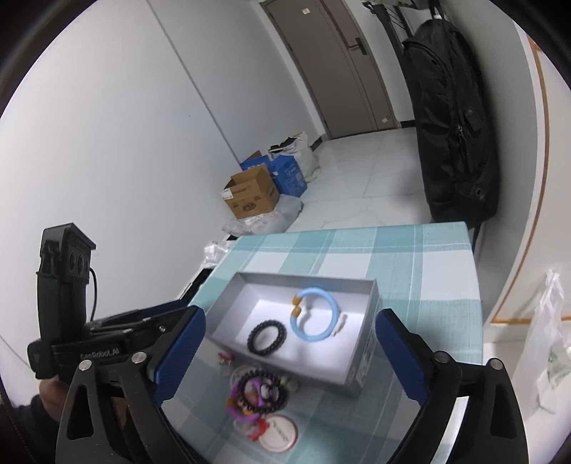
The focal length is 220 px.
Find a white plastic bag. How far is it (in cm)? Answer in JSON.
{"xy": [276, 221], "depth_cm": 117.2}
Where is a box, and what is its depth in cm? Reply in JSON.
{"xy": [250, 192], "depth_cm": 114.1}
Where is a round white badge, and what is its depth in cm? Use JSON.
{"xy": [280, 435], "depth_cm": 15.1}
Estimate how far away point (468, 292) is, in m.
0.176
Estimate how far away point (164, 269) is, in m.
0.982
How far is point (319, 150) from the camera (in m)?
2.168
